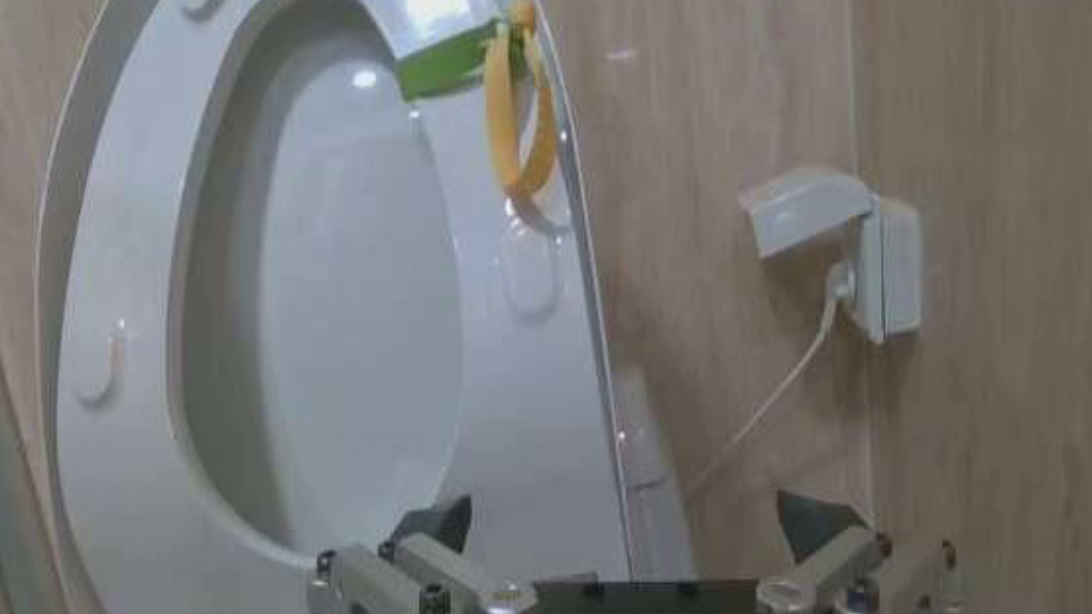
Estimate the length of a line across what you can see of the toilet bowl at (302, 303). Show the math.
Real span ≈ 37.1 cm
Edges: (42, 375), (585, 227)
Apparent span = √((585 - 42)² + (375 - 227)²) = 563 px
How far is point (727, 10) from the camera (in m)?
0.712
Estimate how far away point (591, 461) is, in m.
0.401
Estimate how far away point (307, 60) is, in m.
0.464
